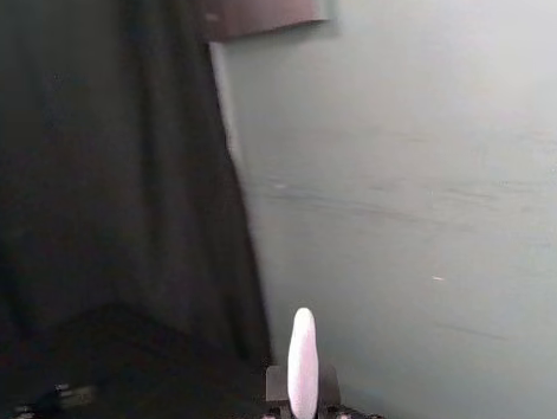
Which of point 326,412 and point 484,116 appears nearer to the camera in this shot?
point 326,412

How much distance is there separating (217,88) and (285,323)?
537mm

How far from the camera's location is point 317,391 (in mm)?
144

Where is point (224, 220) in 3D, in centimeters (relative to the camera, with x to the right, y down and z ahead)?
(-11.4, 2.3, 97.6)

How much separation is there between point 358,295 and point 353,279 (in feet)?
0.108

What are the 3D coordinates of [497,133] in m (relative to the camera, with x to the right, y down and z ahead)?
(0.303, -0.106, 0.648)

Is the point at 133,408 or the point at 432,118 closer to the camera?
the point at 133,408

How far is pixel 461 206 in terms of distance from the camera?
0.715 metres

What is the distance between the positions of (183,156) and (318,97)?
30.1 centimetres

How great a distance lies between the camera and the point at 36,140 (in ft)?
2.595

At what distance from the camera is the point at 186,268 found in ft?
3.276

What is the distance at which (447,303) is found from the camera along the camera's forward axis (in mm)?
787

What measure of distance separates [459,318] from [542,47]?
1.427 feet

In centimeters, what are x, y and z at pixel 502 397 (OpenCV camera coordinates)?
(37.4, 31.4, 78.3)

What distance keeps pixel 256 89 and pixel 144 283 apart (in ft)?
1.504

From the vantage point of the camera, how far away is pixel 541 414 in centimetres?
75.1

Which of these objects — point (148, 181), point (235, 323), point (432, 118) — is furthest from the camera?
point (235, 323)

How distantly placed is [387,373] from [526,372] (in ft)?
0.865

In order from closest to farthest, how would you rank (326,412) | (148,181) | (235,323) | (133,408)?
(326,412)
(133,408)
(148,181)
(235,323)

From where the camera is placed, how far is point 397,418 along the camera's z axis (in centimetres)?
94.8

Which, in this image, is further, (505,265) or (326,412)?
(505,265)

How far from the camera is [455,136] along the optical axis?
68.4 centimetres

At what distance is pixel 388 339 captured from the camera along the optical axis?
89.2 cm
